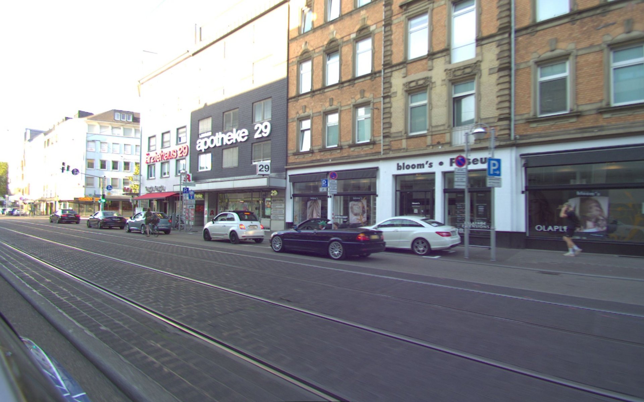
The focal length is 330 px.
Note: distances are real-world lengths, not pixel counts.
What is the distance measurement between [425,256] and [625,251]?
6.83 metres

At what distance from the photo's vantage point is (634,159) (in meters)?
12.1

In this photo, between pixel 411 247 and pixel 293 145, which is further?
pixel 293 145

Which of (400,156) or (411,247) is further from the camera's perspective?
(400,156)

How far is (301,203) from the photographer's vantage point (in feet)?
77.6

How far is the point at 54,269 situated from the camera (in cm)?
799

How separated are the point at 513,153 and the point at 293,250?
9884mm

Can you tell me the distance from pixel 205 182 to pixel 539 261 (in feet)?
84.0

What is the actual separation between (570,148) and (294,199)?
15076 millimetres

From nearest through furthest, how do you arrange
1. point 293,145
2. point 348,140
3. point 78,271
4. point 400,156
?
1. point 78,271
2. point 400,156
3. point 348,140
4. point 293,145

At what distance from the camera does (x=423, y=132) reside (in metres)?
16.5

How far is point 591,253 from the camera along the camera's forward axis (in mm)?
11378

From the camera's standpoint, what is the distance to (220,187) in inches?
993

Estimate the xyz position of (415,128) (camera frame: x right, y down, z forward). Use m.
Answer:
(4.96, -3.53, 16.92)

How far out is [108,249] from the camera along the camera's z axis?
39.0 ft

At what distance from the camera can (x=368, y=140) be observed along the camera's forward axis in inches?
744

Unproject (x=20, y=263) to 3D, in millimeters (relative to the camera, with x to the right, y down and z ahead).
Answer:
(-7720, 1609, 8708)

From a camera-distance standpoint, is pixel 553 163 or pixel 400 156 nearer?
pixel 553 163

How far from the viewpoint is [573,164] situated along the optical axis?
43.4ft

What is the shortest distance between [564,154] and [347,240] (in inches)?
365

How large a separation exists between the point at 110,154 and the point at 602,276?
223 ft

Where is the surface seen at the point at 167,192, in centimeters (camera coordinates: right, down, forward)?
(-1540, -73, 3442)

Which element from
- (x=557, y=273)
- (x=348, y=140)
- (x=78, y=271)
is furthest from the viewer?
(x=348, y=140)
